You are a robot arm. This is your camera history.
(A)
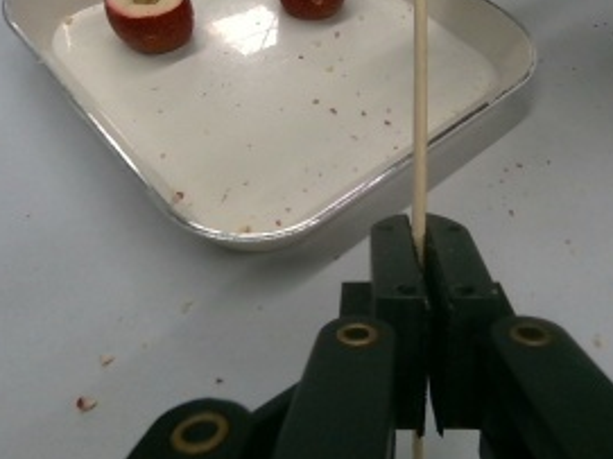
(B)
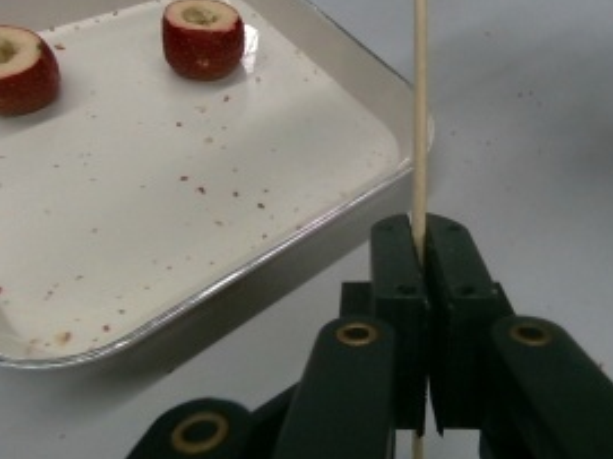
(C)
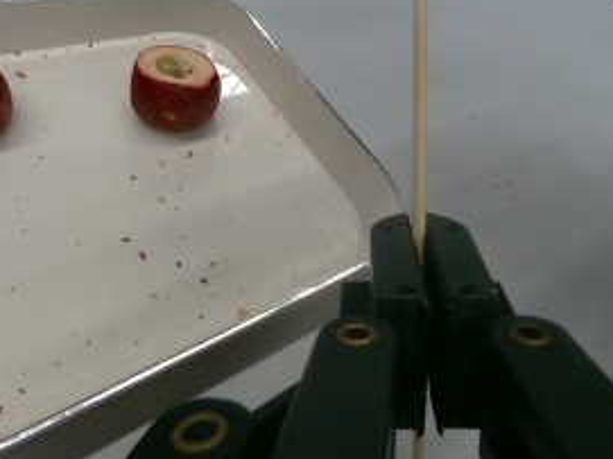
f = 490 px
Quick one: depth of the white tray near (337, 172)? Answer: 18.3cm, roughly.
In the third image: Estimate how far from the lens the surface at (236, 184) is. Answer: It's about 17.5cm away.
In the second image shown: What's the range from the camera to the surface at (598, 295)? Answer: Roughly 15.2cm from the viewpoint.
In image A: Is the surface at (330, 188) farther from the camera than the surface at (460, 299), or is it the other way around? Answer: My answer is the surface at (330, 188).
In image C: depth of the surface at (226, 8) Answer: 21.3cm.
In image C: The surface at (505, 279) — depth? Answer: Estimated at 17.5cm.
